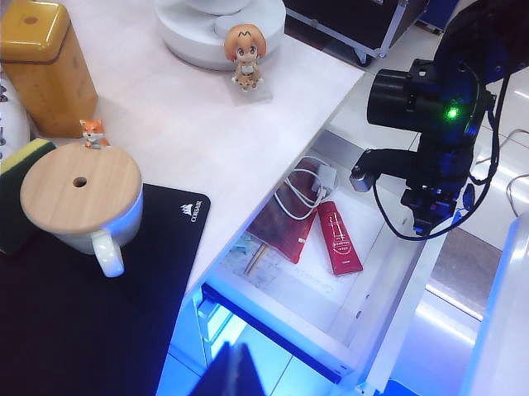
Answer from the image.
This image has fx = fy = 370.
Question: If we cropped this photo down to only its right half, would the lidded white mug still be in it?
Answer: No.

Question: Were the photo reflected across its horizontal midline, where would the cleaning sponge end up, right or left?
Answer: Left.

